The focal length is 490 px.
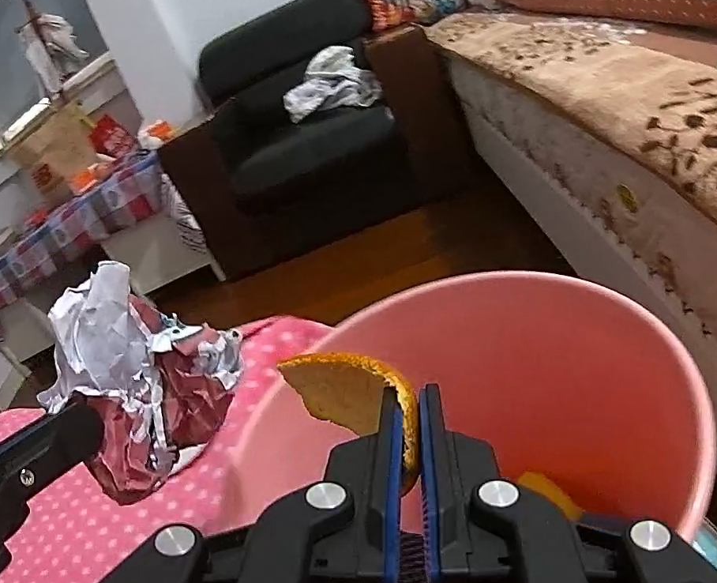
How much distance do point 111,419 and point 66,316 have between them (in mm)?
41

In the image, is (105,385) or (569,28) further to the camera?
(569,28)

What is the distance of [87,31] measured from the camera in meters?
1.741

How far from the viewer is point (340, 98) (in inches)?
58.07

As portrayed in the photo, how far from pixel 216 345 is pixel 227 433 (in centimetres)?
14.9

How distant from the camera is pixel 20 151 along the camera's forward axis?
5.358ft

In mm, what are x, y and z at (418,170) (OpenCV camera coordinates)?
(181, -369, 1443)

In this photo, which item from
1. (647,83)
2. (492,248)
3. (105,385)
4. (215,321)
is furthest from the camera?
(215,321)

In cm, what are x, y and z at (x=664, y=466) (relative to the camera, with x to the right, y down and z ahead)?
(14.3, 8.5, 18.7)

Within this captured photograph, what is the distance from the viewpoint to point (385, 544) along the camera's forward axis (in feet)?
0.237

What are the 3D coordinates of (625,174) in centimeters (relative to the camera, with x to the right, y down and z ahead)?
(30.1, -13.3, 48.3)

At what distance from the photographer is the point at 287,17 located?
5.492ft

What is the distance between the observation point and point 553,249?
3.636ft

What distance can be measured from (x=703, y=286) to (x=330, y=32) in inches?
64.87

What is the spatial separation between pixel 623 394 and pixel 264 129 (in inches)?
64.86

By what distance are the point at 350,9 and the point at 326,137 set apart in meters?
0.632

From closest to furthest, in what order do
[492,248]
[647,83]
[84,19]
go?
[647,83] → [492,248] → [84,19]

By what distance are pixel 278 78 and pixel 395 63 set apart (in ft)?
1.980

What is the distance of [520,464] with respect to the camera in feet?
1.123

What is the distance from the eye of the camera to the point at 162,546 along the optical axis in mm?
67

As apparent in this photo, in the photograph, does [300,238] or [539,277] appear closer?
[539,277]

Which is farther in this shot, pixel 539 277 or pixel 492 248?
pixel 492 248

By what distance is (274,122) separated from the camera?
65.79 inches
